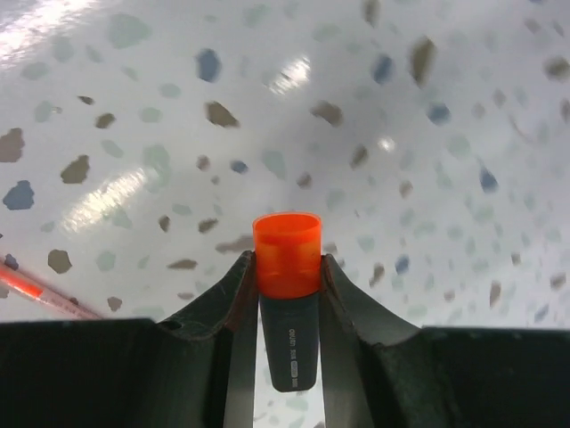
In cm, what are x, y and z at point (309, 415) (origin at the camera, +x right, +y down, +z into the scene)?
(1.6, 18.0, 32.0)

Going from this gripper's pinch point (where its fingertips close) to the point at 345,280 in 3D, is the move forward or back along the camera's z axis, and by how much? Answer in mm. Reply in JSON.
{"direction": "back", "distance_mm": 39}

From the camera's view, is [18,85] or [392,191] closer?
[18,85]

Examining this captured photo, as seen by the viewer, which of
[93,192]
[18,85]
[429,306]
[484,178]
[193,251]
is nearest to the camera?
[18,85]

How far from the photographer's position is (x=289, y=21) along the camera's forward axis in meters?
0.183

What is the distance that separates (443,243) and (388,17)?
16.8 centimetres

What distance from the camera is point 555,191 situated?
0.283 metres

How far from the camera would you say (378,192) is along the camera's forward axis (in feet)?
0.789

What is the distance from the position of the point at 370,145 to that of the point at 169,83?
12.4cm

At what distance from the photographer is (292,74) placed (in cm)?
19.5

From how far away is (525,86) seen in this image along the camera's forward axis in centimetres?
23.6

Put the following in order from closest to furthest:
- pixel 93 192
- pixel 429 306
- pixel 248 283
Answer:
pixel 248 283
pixel 93 192
pixel 429 306

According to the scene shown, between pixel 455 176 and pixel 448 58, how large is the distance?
0.080 meters

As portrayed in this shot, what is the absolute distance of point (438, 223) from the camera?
0.871 ft

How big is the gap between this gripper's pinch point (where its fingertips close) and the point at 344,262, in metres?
0.116

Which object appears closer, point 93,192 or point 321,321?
point 321,321

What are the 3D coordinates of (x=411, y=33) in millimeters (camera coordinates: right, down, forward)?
(70, -108, 202)

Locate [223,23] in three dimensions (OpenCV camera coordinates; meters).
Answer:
(-0.035, -0.099, 0.176)

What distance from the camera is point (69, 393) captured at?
3.0cm

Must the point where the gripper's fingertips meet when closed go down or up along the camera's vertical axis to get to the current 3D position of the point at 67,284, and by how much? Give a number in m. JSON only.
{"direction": "down", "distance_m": 0.022}

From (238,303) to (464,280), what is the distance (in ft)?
0.870

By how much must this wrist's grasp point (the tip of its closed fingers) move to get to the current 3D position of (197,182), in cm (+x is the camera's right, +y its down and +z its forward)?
(-5.4, -4.0, 5.7)

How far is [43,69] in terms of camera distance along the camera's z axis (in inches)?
6.48

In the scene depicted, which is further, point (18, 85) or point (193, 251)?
point (193, 251)

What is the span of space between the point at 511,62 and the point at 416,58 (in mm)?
71

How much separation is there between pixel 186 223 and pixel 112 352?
0.618ft

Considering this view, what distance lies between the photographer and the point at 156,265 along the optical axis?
0.221 meters
